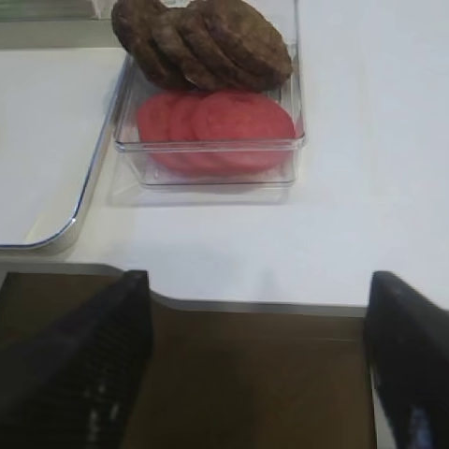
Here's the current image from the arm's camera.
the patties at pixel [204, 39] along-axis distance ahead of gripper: 26.9 cm
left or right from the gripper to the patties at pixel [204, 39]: left
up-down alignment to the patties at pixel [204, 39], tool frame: 6.0 cm up
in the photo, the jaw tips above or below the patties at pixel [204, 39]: below
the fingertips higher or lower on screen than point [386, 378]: higher
